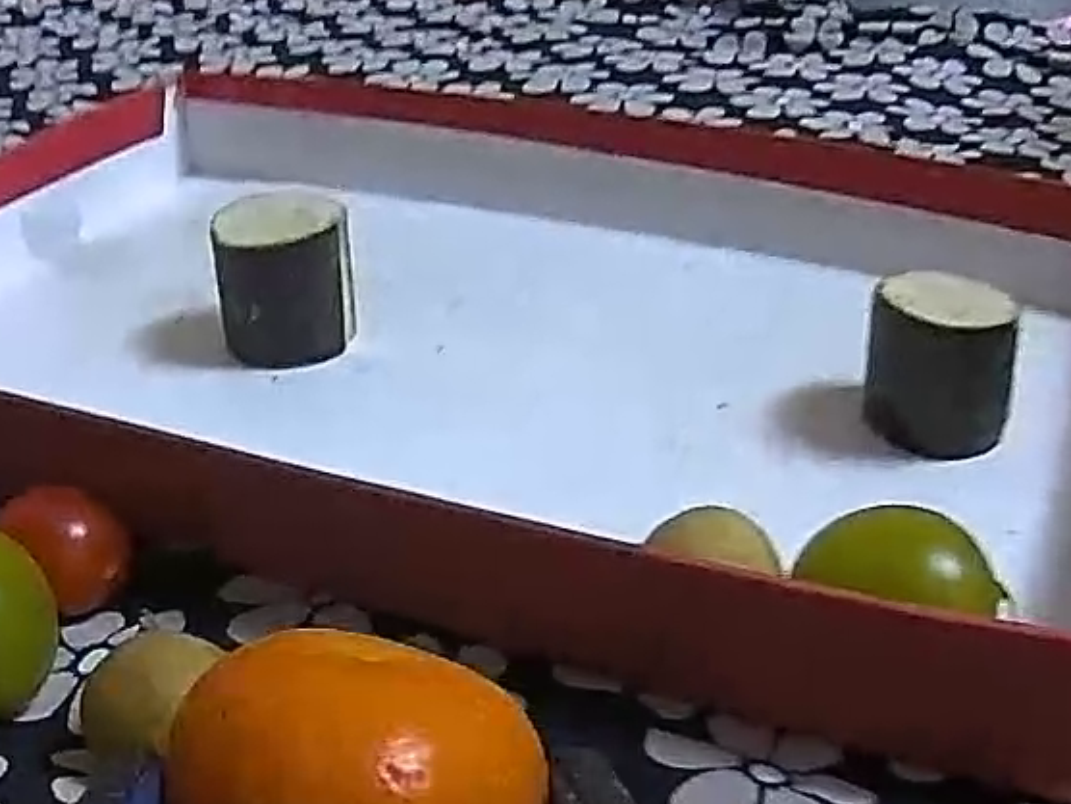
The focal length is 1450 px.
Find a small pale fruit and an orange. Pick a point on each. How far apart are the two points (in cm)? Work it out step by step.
Small pale fruit: pixel (711, 535), depth ≈ 23.2 cm
Orange: pixel (359, 793), depth ≈ 12.1 cm
Gap across the image ≈ 6.0 cm
Depth gap = 23.2 − 12.1 = 11.1 cm
Distance = √(gap across the image² + depth gap²) = √(6.0² + 11.1²) = 12.6 cm
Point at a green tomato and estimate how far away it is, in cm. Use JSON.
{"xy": [902, 563], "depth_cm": 21.5}
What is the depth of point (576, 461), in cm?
30.3
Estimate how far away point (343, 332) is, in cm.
35.4
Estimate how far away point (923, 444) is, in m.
0.29
